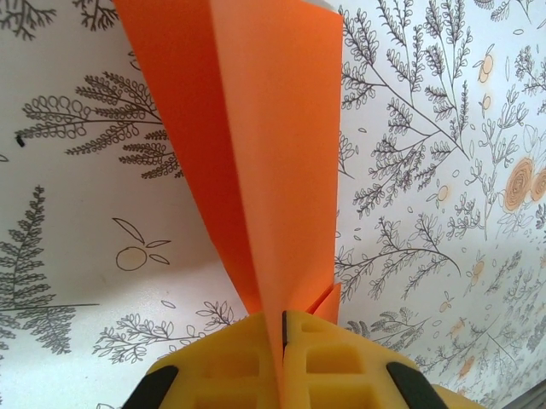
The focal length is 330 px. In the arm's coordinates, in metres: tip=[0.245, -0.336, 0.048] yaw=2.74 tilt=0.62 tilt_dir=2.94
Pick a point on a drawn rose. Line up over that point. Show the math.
Drawn rose: at (518, 185)
Where the gripper would land: (230, 278)
Gap right in the picture ~ 0.225 m
Gap up in the picture ~ -0.003 m
Picture right, in the arm's axes = (cos(yaw), sin(yaw)) = (cos(2.74), sin(2.74)) = (-0.920, 0.391)
Picture up, in the arm's axes = (-sin(yaw), cos(yaw)) = (-0.391, -0.920)
Move = gap right * picture right + gap up * picture up = 0.225 * (-0.920, 0.391) + (-0.003) * (-0.391, -0.920) = (-0.206, 0.091) m
Goal = tip + move = (0.245, -0.336) + (-0.206, 0.091) = (0.039, -0.245) m
Distance to move = sqrt((-0.206)**2 + 0.091**2) = 0.225 m
Lined up before moving (within 0.02 m)? 0.225 >= 0.02, so no
